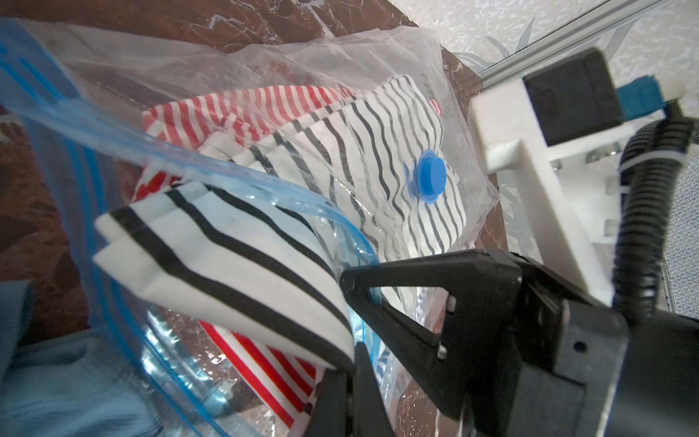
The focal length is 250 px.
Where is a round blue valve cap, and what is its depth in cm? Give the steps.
Position in the image: (428, 181)
Edges: (428, 149), (434, 202)
Size in the image = √((434 - 428)² + (202 - 149)²) = 53 px
Real size ≈ 5.9 cm
Distance = focal length · real size / size in the image = 250 · 5.9 / 53 = 27.8 cm
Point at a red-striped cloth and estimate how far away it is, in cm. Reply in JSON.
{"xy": [246, 110], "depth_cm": 17.1}
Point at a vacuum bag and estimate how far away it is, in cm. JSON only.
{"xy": [303, 50], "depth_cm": 22.4}
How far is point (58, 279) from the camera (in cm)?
11.3
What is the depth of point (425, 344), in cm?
12.8
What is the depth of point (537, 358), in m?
0.075
